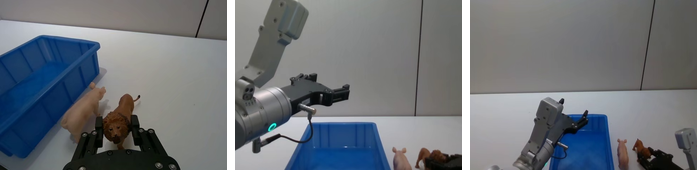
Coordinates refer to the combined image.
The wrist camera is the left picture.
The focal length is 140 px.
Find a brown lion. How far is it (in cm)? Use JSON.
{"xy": [125, 103], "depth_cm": 18.6}
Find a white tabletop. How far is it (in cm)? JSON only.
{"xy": [177, 67], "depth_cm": 33.0}
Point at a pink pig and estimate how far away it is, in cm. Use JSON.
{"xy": [83, 114], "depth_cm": 19.2}
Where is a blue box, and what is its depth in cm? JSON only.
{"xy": [76, 79], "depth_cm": 26.1}
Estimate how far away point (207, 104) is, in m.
0.244
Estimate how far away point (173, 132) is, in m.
0.213
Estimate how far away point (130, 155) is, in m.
0.106
